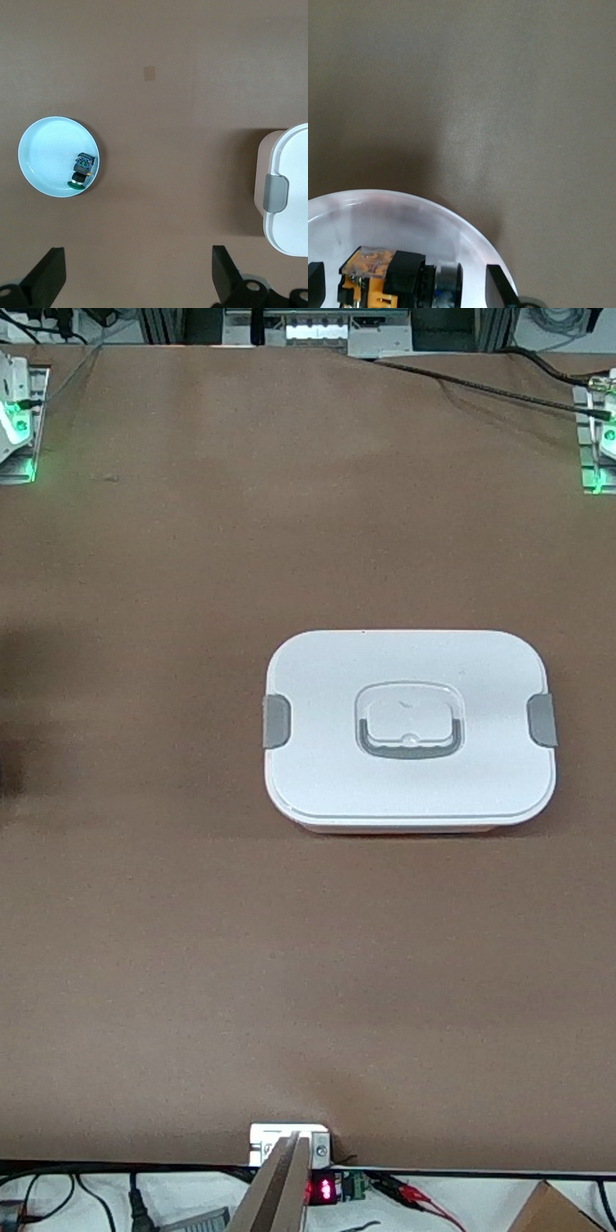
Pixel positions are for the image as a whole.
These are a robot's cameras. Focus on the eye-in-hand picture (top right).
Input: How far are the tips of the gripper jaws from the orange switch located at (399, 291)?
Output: 2.1 cm away.
